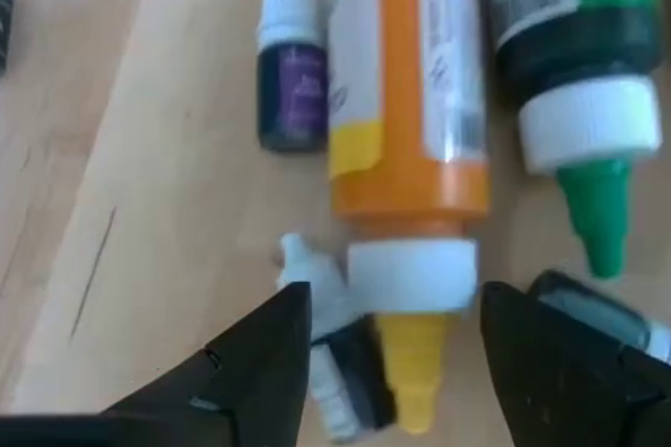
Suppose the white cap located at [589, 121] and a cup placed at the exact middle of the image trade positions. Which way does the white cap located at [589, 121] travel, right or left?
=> left
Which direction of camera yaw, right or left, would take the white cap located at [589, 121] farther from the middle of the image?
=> left
